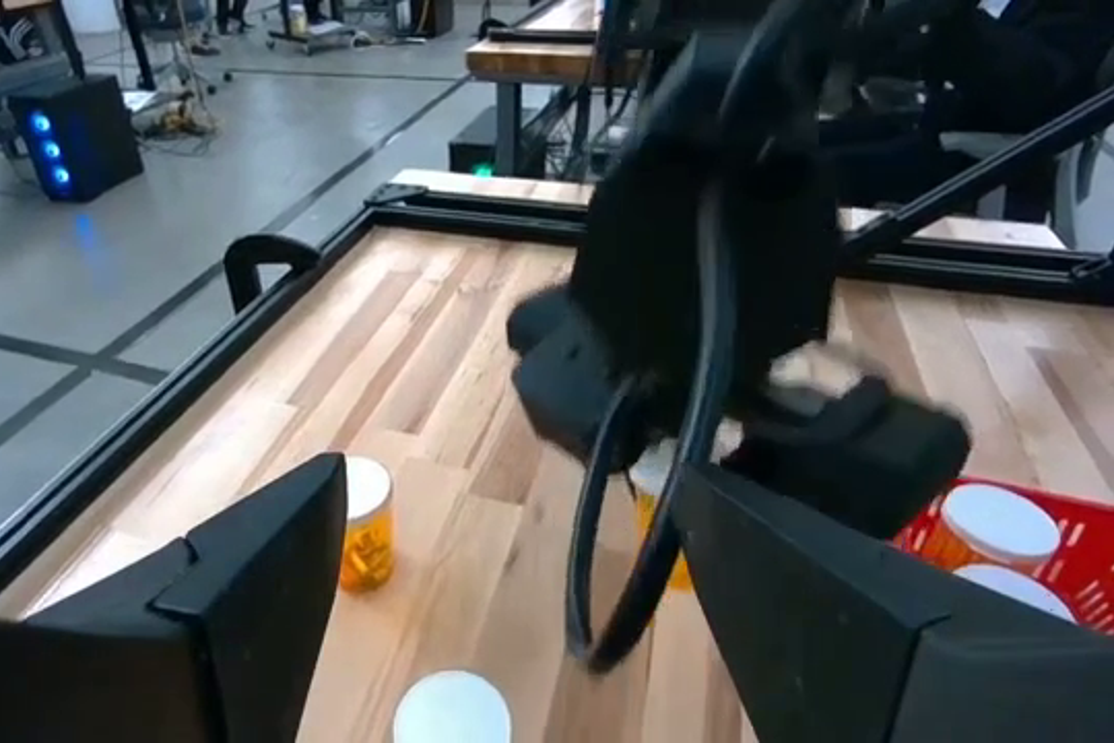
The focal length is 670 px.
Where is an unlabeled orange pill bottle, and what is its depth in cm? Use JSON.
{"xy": [366, 547], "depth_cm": 36.1}
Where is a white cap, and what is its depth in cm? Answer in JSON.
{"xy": [452, 711], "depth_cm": 25.6}
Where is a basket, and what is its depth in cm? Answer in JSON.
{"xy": [1077, 574], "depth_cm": 34.9}
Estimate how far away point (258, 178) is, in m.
3.284
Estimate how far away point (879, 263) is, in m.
0.641
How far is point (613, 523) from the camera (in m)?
0.412
